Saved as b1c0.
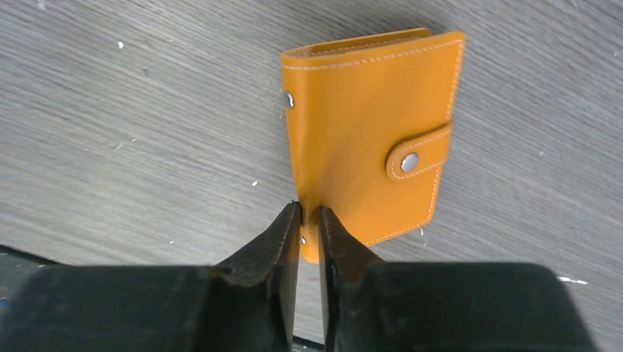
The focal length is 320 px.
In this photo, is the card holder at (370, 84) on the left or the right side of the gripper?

right

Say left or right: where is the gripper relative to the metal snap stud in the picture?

left

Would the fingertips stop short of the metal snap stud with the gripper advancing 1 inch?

nope

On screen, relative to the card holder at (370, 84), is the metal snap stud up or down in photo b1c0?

down

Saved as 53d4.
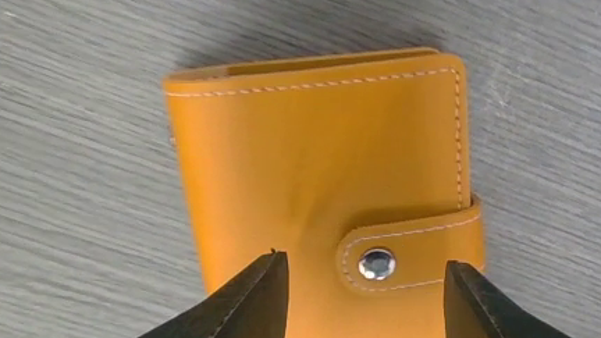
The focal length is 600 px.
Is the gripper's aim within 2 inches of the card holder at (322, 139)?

yep

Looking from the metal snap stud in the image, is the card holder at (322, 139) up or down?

up

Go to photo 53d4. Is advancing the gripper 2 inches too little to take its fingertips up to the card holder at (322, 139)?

nope

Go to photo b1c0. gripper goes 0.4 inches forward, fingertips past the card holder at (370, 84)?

nope

